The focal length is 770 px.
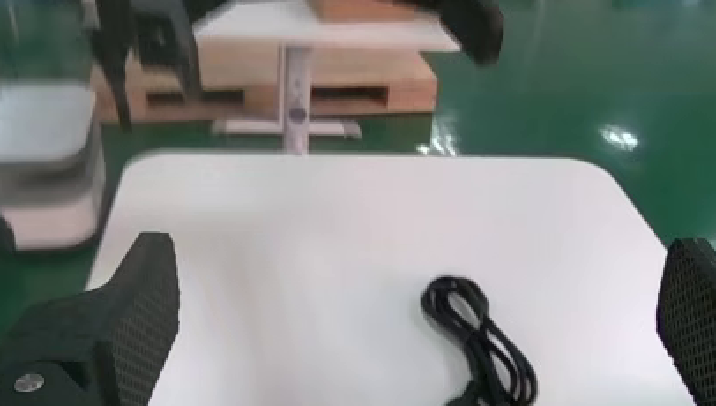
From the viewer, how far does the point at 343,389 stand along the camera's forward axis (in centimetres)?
60.4

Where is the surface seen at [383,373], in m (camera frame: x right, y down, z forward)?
(0.021, 0.137, 0.617)

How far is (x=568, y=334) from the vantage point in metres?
0.649

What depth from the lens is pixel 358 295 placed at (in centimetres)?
69.6

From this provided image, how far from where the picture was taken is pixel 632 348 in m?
0.632

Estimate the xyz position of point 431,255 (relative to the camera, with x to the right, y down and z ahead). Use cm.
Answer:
(7.1, 5.0, 74.3)

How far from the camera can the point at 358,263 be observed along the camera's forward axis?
73.5 centimetres

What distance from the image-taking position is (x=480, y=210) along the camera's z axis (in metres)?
0.803

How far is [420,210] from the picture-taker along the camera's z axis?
80.4cm

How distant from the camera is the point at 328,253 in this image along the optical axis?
75.0 cm

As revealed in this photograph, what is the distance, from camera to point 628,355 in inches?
24.59

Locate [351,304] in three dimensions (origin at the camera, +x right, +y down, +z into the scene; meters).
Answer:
(-0.005, 0.091, 0.687)
